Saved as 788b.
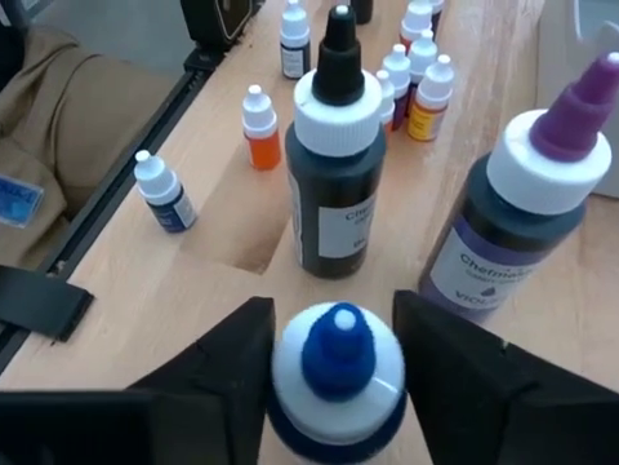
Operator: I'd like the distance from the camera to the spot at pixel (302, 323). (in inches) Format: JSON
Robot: {"value_in": 3.6}
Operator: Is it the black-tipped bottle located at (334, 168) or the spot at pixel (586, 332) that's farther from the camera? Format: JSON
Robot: {"value": "spot at pixel (586, 332)"}
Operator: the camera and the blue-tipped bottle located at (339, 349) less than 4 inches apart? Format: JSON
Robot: {"value": true}
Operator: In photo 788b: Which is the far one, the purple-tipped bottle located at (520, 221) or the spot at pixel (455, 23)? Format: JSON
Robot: {"value": "spot at pixel (455, 23)"}
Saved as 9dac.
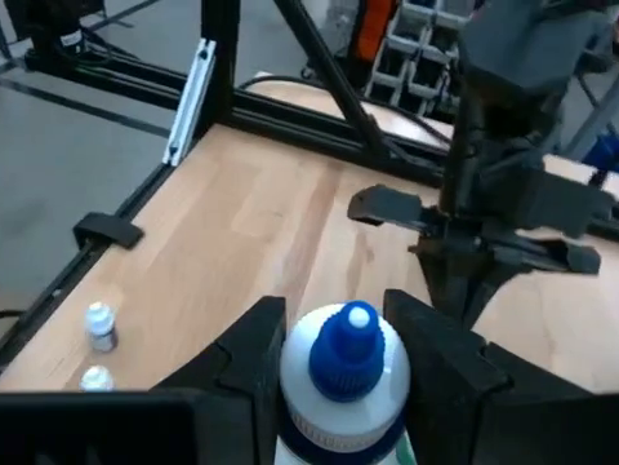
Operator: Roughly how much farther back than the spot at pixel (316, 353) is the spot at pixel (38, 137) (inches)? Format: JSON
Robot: {"value_in": 64.2}
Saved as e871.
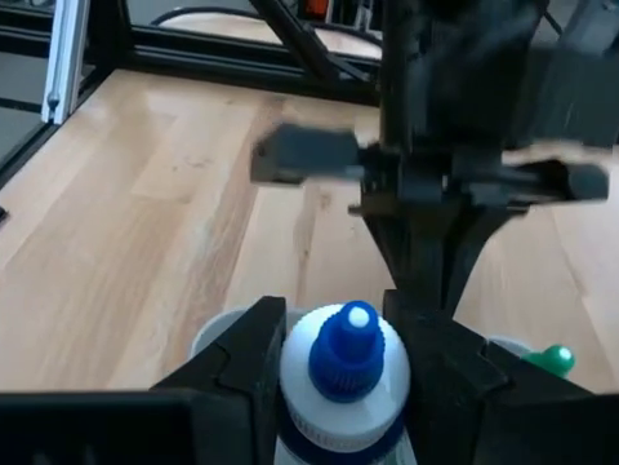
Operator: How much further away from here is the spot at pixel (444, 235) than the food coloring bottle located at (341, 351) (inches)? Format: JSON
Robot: {"value_in": 5.0}
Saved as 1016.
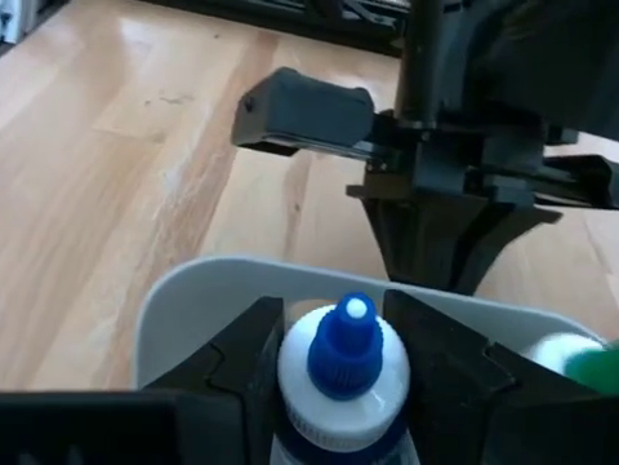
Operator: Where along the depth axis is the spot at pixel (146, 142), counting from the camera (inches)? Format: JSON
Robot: {"value_in": 10.2}
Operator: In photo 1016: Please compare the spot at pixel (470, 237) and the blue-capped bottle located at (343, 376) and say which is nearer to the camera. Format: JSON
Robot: {"value": "blue-capped bottle located at (343, 376)"}
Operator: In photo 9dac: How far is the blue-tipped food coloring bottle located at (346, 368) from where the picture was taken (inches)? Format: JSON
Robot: {"value_in": 3.0}
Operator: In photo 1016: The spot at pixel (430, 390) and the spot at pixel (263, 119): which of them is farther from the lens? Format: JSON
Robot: {"value": "spot at pixel (263, 119)"}
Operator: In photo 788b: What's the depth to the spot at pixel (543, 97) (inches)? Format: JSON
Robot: {"value_in": 9.5}
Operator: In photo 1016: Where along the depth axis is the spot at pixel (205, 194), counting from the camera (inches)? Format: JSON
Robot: {"value_in": 9.4}
